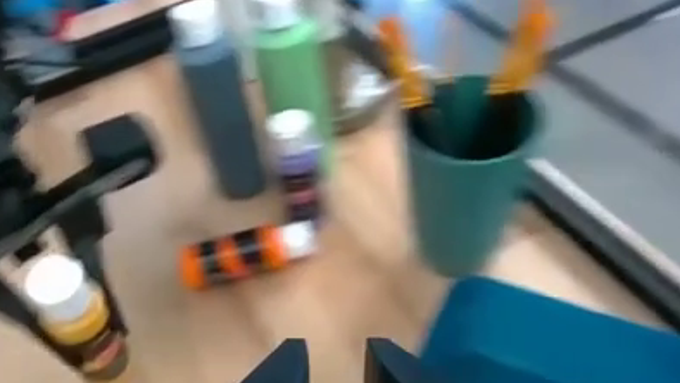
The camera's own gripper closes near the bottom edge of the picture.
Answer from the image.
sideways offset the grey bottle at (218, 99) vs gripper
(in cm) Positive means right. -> -6.7
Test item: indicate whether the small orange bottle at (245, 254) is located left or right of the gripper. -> left
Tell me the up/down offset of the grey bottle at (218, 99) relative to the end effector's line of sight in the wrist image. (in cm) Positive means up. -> 2.9
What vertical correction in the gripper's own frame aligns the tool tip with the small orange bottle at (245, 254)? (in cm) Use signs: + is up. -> -7.7
